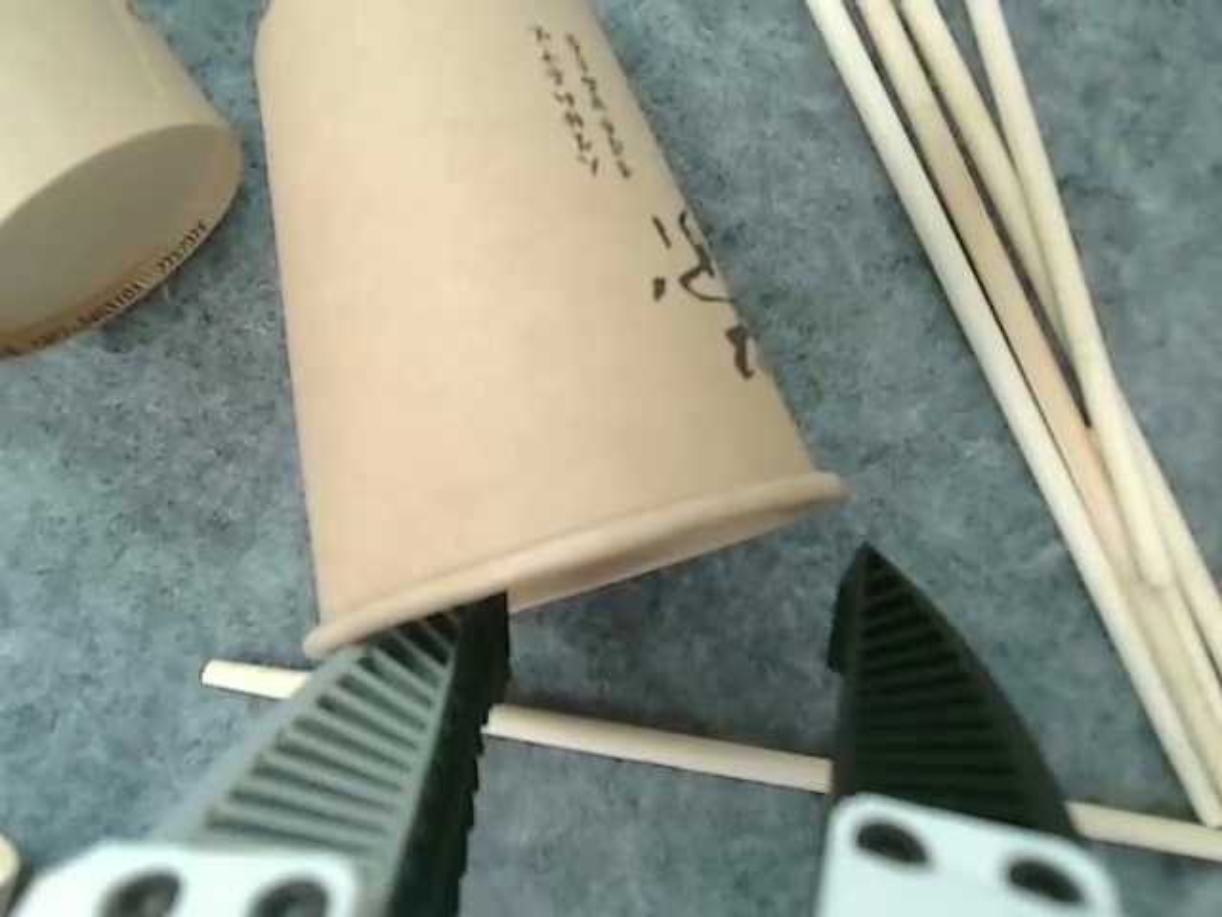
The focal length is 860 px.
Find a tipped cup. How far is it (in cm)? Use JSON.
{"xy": [499, 325], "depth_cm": 9.7}
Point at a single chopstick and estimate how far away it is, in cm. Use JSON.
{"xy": [650, 751], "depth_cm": 16.0}
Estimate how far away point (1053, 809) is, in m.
0.080
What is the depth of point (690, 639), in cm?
16.5
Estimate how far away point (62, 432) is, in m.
0.163
